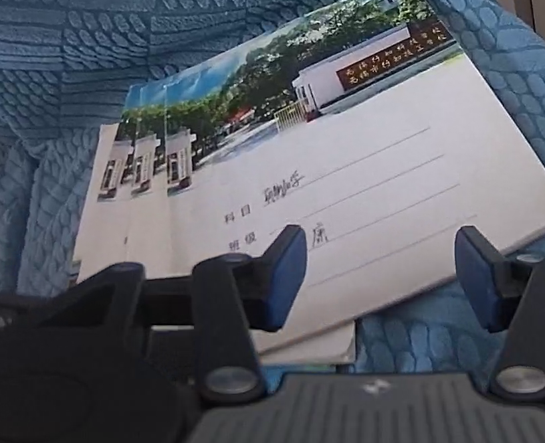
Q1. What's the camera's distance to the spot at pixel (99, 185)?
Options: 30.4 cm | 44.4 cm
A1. 30.4 cm

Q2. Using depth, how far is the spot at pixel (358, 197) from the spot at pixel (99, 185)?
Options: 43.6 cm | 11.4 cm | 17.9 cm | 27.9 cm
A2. 17.9 cm

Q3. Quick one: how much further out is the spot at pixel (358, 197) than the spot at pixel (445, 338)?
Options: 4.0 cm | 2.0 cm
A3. 4.0 cm

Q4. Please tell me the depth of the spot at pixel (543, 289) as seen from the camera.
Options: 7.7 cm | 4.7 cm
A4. 7.7 cm

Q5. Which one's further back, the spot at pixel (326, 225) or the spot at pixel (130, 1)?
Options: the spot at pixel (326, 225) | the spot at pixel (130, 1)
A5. the spot at pixel (130, 1)

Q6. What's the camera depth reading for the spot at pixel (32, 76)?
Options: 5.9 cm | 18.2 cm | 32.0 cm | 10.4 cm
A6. 32.0 cm

